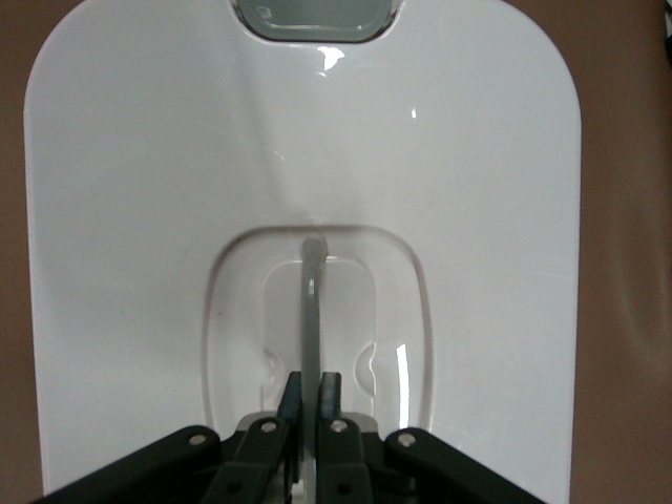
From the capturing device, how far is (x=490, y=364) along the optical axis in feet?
0.554

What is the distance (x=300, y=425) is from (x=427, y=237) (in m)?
0.087

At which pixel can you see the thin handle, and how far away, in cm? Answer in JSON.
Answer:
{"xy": [311, 316], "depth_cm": 15.4}

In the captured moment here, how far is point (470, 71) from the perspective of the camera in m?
0.160

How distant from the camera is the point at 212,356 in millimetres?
167

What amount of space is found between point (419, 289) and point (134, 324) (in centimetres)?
11.6

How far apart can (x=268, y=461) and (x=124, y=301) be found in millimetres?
96

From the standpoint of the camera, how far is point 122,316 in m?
0.159

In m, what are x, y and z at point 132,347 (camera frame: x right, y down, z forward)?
(-0.082, 0.036, 0.160)

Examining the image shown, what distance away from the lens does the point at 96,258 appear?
6.13 inches

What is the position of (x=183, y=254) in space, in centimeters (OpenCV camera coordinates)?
(-6.2, -0.1, 16.2)

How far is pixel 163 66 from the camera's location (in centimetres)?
15.1

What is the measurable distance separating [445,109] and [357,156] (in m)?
0.040

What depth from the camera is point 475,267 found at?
16.7 centimetres

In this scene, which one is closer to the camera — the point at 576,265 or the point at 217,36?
the point at 217,36

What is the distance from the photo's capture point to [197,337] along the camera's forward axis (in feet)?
0.540
